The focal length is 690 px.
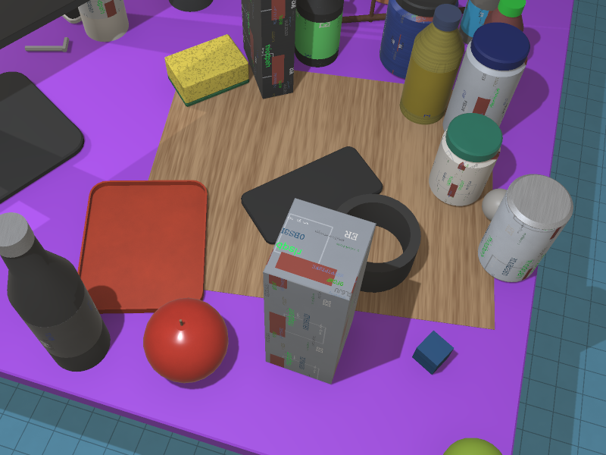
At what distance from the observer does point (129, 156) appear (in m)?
0.839

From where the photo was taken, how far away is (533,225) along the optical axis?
0.666 metres

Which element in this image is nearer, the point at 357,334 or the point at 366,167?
the point at 357,334

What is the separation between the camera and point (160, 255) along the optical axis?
0.766 metres

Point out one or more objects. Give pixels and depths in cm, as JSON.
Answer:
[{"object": "bottle", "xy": [51, 298], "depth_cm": 57.3}, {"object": "box", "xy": [313, 288], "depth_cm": 53.2}, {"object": "jar", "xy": [489, 72], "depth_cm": 74.9}, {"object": "cube", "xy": [432, 352], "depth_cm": 69.3}]

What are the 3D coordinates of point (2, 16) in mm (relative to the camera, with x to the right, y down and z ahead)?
(-320, -225, 732)

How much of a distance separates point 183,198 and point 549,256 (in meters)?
1.003

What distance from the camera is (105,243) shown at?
2.529ft

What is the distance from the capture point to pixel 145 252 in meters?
0.767

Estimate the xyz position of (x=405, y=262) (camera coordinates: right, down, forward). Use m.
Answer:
(0.108, 0.037, 0.721)

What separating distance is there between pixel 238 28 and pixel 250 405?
1.750 feet

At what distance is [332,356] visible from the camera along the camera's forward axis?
635 mm

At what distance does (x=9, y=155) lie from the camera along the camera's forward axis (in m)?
0.821

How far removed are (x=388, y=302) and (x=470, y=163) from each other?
6.88 inches

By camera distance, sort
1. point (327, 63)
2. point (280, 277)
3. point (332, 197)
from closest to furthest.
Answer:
point (280, 277), point (332, 197), point (327, 63)

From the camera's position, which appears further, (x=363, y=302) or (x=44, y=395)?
(x=44, y=395)

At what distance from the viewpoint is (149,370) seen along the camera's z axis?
0.701m

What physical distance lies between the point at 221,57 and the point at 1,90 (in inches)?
11.12
